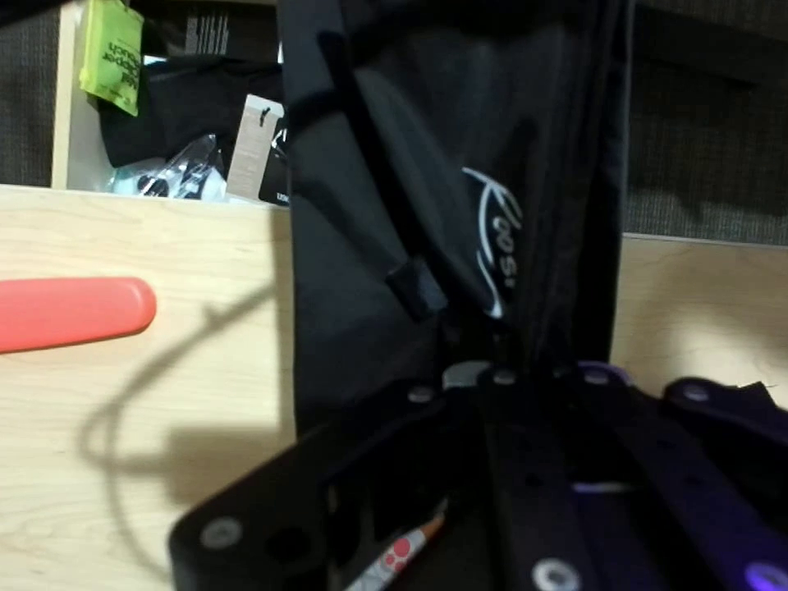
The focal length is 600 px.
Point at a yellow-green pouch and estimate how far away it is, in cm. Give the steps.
Pixel: (109, 76)
Edge pixels: (83, 55), (141, 59)
Span in the image = √((141 - 83)² + (59 - 55)²) = 58 px
True span ≈ 4.9 cm
Distance from the camera = focal length × true span / span in the image = 600 × 4.9 / 58 = 50.7 cm
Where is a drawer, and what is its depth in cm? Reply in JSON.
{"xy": [80, 158], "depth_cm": 50.8}
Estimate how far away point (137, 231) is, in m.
0.368
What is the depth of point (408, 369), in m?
0.173
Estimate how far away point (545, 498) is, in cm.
8.5
